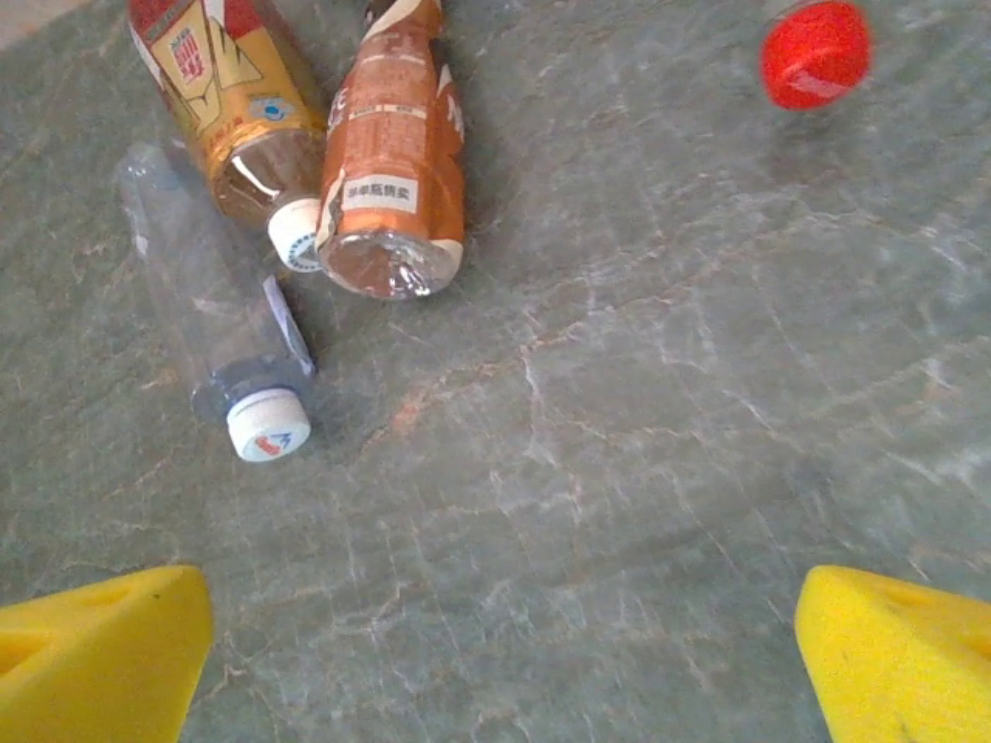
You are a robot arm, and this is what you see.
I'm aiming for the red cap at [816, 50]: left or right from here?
Right.

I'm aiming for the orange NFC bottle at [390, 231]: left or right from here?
Left.

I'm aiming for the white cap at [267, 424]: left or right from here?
Left.

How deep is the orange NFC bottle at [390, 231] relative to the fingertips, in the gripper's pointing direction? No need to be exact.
15 centimeters.

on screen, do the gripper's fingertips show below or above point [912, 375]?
Below.

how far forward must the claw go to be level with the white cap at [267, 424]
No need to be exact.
15 centimeters.

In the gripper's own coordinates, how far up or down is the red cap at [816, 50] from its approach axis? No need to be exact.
8 centimeters up.

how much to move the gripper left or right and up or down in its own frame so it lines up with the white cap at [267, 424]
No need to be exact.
10 centimeters left, 6 centimeters down.

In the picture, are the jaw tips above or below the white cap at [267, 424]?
Below.

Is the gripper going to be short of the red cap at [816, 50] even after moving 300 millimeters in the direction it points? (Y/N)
N.

